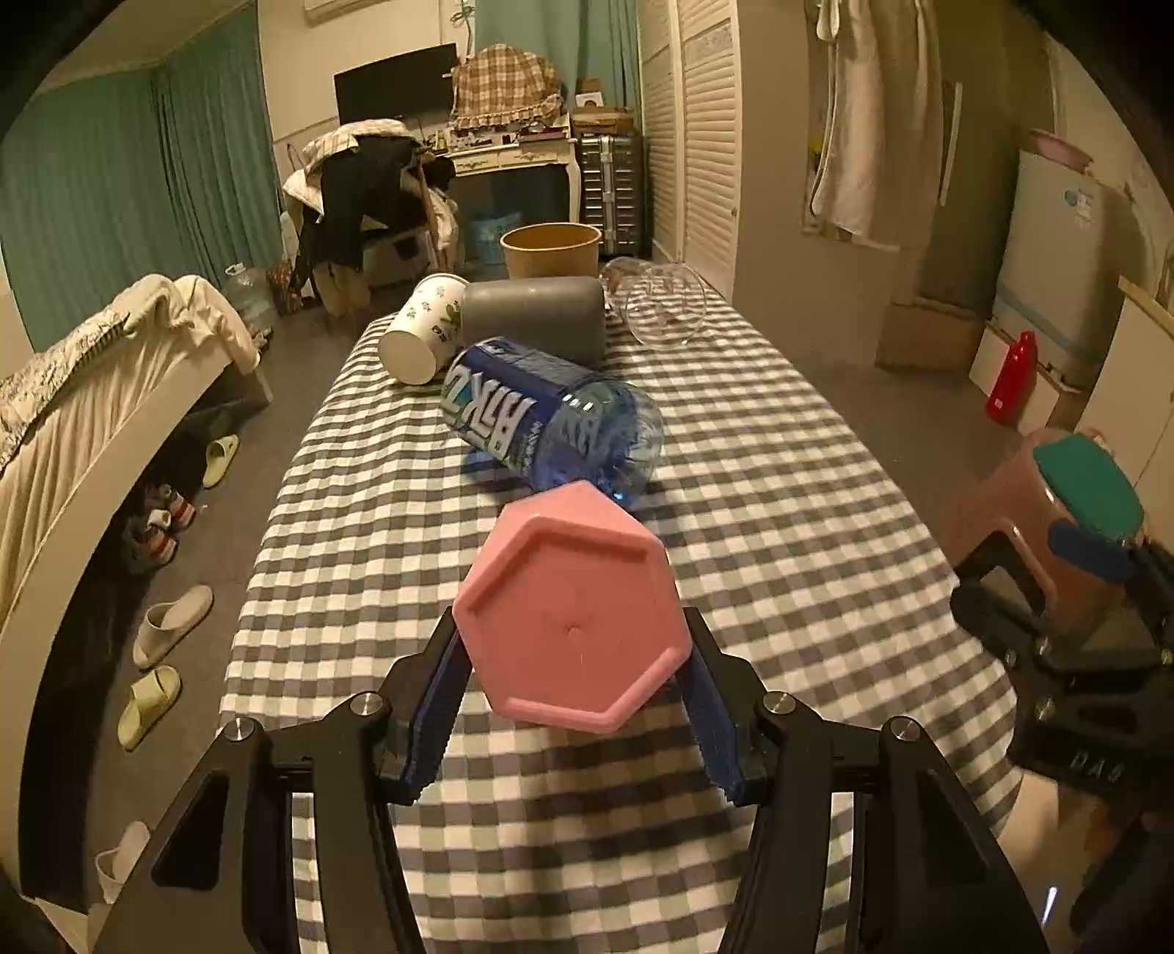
the blue plastic bottle_width ... 6 cm.
Distance (the blue plastic bottle near <560, 422>, the grey cylinder near <556, 316>) ... 15 cm.
